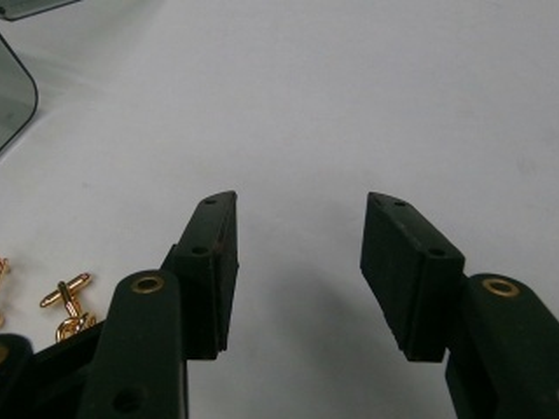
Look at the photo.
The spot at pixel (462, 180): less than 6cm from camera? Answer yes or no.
No.
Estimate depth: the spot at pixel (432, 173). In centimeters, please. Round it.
14cm.
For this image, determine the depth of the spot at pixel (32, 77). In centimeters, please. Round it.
19cm.
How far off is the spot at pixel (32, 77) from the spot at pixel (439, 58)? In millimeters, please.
200mm.
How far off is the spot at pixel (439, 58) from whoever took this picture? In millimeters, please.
176mm.
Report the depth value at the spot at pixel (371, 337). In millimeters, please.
115mm.
